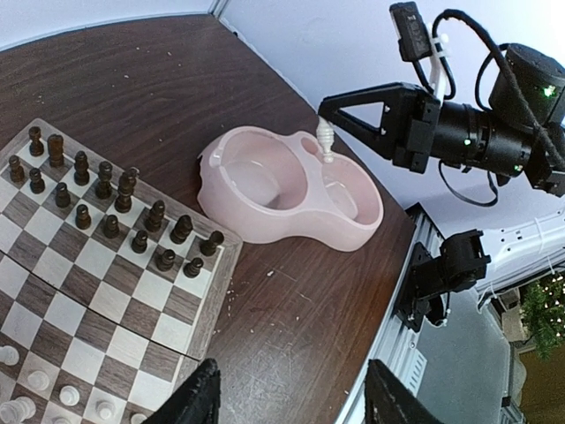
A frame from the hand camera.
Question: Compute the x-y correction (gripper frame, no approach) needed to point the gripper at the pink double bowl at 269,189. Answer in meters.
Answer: Left by 0.034 meters, then down by 0.045 meters

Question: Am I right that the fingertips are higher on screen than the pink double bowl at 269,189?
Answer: Nope

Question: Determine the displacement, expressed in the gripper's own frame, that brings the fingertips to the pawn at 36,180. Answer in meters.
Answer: Left by 0.234 meters, then up by 0.037 meters, then forward by 0.134 meters

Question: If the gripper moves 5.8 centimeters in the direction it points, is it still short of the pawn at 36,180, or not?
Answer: Yep

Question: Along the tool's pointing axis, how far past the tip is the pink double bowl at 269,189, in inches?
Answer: 13.2 inches

